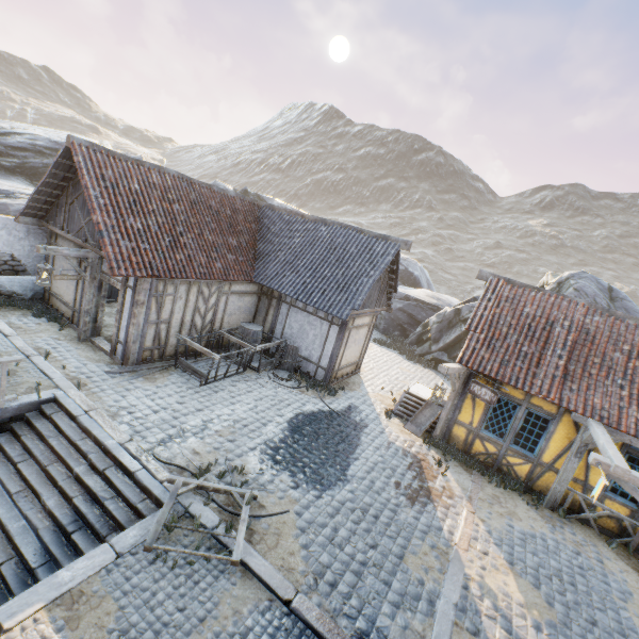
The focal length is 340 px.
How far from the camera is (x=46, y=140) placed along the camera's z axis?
23244 millimetres

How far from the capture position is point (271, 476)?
786 centimetres

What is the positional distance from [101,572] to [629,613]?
9992mm

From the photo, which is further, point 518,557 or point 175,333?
point 175,333

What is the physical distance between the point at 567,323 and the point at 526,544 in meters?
6.38

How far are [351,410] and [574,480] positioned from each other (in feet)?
21.7

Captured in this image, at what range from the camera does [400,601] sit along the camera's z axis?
19.4 ft

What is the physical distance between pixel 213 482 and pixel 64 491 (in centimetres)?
278

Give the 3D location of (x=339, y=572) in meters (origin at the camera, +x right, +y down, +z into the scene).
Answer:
(0.36, 4.45, 6.11)

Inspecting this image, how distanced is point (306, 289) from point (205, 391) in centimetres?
495

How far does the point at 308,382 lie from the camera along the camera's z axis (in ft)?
41.8

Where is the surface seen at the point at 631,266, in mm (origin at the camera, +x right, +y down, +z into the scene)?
(69154, -11712, 73913)

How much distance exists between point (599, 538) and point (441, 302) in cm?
2188

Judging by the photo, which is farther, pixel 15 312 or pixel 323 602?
pixel 15 312

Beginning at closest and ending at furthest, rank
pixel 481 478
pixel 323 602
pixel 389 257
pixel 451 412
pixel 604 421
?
pixel 323 602 < pixel 604 421 < pixel 481 478 < pixel 451 412 < pixel 389 257

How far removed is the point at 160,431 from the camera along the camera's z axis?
8234mm

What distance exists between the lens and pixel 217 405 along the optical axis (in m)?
9.96

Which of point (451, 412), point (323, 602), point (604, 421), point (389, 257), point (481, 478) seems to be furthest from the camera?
point (389, 257)

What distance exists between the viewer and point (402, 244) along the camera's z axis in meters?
12.7

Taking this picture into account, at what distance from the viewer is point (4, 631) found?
13.9ft

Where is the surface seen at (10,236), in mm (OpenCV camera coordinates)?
(-10699, -2868, 11953)

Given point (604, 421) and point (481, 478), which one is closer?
point (604, 421)

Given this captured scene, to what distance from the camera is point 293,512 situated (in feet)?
23.2
